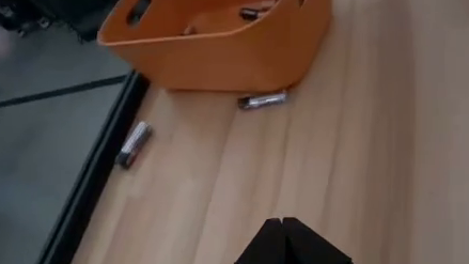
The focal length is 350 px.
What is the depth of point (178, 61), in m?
0.291
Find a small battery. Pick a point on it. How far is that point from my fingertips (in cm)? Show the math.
Where the fingertips would meet: at (276, 235), depth ~ 11.0 cm
Small battery: at (141, 133), depth ~ 33.9 cm
Forward = object depth - fingertip depth = 33.9 - 11.0 = 22.9 cm
Right of the fingertips ~ -11.1 cm
Down from the fingertips ~ -6.0 cm
Total distance = sqrt(forward**2 + right**2 + down**2) = sqrt(22.9**2 + (-11.1)**2 + (-6.0)**2) = 26.1 cm
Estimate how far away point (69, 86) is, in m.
2.439
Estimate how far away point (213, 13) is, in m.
0.392
